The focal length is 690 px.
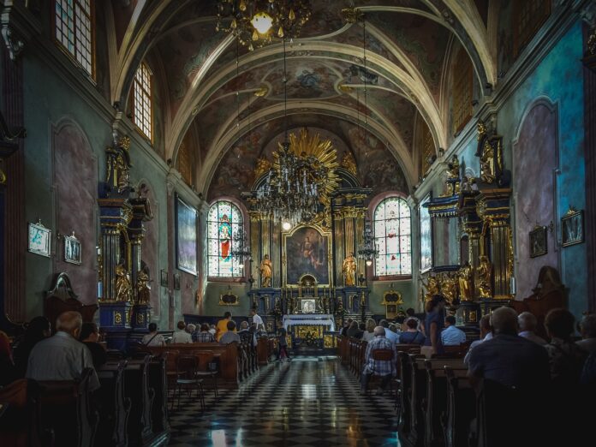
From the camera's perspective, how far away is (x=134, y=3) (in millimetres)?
16609

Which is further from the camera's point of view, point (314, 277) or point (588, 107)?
point (314, 277)

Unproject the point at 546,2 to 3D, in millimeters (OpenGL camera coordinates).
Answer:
(4638, 4111, -12945)

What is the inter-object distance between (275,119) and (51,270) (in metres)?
18.5

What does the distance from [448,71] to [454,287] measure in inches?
268

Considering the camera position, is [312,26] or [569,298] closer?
[569,298]

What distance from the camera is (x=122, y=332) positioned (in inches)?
597

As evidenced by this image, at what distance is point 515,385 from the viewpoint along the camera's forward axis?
4879 mm

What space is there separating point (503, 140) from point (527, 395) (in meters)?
12.0

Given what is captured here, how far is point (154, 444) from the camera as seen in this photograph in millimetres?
7613

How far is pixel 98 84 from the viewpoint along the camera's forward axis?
15.9m

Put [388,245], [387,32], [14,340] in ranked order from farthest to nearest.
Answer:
[388,245] > [387,32] > [14,340]

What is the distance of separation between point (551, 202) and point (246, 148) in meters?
19.4

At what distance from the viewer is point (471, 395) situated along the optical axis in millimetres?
6066

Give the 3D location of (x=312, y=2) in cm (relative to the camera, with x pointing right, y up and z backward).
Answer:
(43, 636, -2003)

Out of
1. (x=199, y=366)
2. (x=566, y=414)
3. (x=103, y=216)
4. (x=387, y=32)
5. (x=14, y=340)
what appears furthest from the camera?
(x=387, y=32)

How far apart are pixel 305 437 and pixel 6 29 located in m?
7.63

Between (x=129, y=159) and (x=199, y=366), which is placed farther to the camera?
(x=129, y=159)

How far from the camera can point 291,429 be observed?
344 inches

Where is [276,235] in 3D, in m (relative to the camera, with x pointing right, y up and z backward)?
(-0.96, -0.55, -30.58)

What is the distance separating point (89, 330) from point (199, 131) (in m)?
20.8

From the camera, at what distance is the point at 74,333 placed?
6.15m

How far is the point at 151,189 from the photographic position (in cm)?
2066
